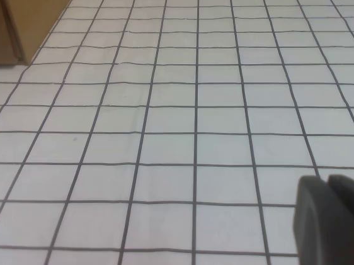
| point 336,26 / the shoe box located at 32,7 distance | 37.1 cm |
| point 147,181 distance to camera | 29.9 cm |
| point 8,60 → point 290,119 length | 31.6 cm |
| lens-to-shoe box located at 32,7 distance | 43.5 cm |
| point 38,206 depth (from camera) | 28.4 cm |
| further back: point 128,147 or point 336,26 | Point 336,26 |
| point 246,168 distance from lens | 30.7 cm |
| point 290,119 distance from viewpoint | 35.1 cm |
